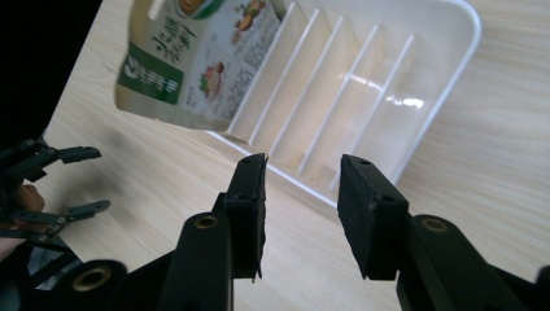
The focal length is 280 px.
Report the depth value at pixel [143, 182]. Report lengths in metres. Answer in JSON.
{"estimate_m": 0.358}
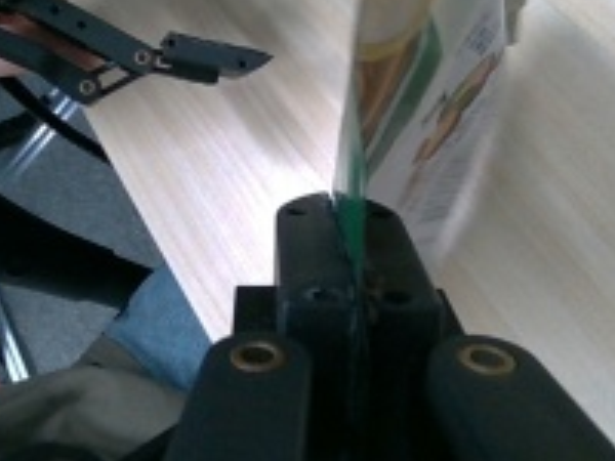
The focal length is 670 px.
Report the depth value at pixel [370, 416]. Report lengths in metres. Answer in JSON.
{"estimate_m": 0.080}
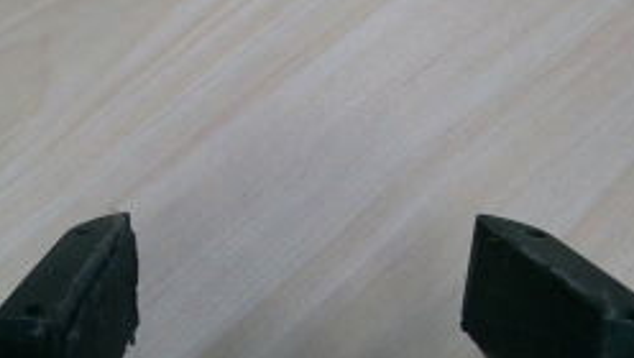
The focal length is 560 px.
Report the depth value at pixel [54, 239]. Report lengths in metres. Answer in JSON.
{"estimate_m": 0.136}
